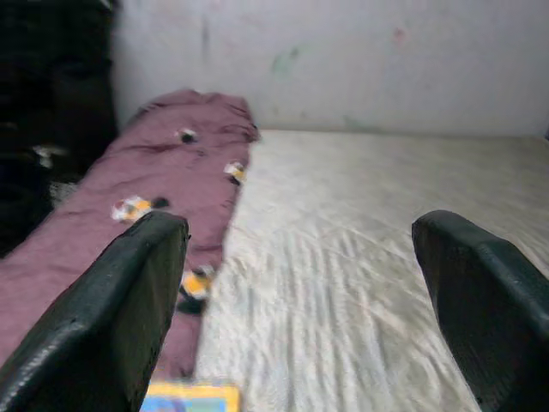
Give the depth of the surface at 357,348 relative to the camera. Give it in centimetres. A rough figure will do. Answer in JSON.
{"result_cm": 54}

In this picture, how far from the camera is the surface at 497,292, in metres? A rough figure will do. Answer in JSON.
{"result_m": 0.07}

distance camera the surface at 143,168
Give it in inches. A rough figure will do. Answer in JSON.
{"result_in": 40}

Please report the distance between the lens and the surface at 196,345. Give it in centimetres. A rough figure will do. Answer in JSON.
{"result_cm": 53}

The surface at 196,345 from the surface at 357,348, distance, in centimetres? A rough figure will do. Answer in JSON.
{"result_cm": 25}

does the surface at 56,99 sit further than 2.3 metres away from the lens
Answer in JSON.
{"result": false}

